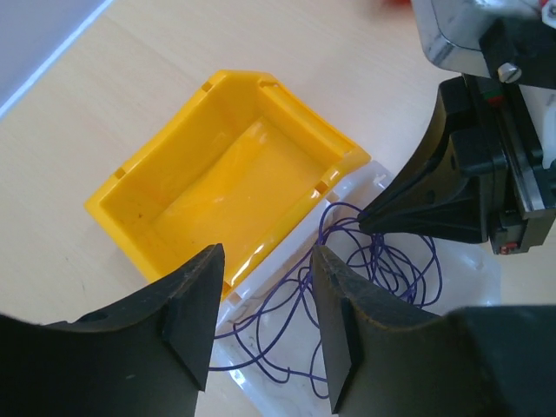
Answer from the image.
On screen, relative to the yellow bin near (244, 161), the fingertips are lower.
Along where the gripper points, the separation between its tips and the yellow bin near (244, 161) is 15 centimetres.
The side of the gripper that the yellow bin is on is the left.
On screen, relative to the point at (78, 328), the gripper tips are higher.
